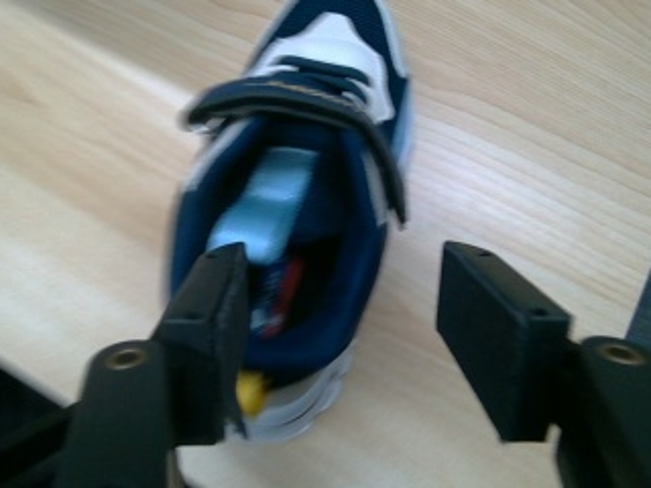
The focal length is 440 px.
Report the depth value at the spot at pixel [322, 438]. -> 207 millimetres or so.
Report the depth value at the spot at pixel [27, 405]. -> 205 millimetres or so.
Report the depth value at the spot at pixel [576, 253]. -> 237 millimetres or so.
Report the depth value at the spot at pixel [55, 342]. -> 211 millimetres or so.
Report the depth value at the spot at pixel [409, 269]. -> 229 millimetres or so.
